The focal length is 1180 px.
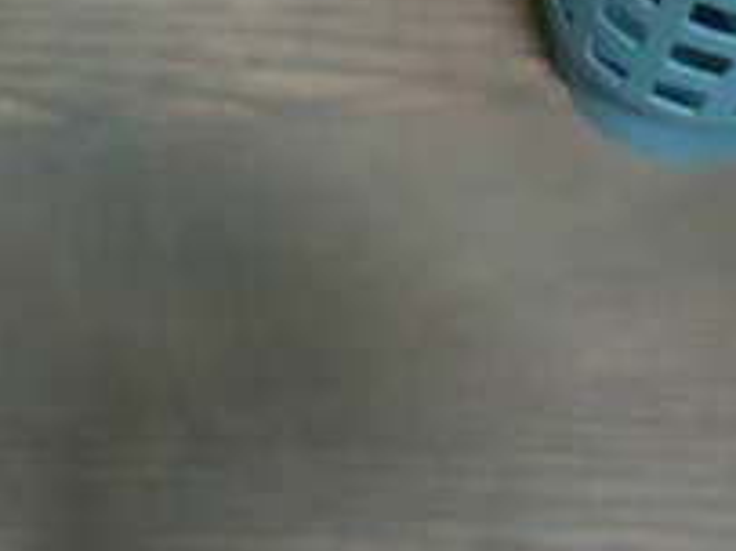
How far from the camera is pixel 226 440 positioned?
15.45 inches

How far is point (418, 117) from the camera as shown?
0.458 meters

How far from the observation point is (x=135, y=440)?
38.8cm

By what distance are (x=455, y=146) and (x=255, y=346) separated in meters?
0.111

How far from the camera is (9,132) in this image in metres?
0.433

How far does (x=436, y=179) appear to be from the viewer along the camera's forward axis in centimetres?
44.6

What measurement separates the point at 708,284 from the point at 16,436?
0.794 feet

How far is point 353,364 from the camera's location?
41.0 cm

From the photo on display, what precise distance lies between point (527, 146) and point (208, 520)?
0.600 feet

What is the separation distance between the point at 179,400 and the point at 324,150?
4.40 inches

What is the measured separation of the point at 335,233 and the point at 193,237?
0.166ft

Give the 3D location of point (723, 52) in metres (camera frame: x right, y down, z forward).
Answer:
(0.106, -0.069, 0.382)

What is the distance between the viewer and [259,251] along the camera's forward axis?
0.424m

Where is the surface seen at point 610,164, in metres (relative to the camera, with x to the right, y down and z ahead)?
(0.086, -0.042, 0.458)

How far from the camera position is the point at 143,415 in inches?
15.44

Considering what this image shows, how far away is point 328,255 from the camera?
0.427 m

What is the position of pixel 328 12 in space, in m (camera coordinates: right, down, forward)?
(-0.016, -0.106, 0.476)

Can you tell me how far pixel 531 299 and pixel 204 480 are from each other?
130 mm
